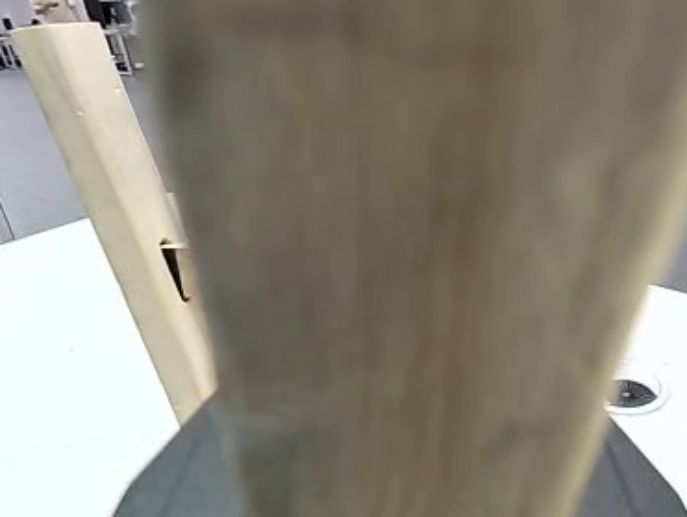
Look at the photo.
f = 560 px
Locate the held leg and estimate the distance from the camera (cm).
column 449, row 271, 4 cm
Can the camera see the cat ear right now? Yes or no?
No.
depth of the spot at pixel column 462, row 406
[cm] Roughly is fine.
About 5 cm.
